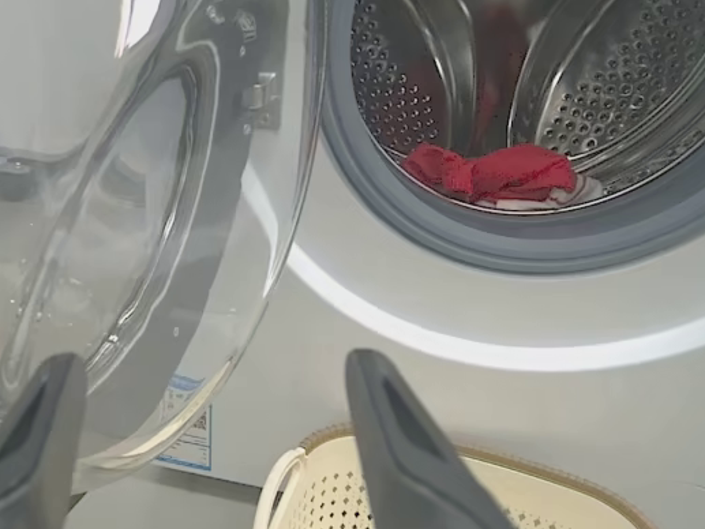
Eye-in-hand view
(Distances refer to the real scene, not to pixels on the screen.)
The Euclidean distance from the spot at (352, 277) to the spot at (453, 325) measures 3.3 inches.
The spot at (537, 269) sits 19.7 inches from the camera.
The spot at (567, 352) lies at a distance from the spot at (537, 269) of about 2.8 inches.
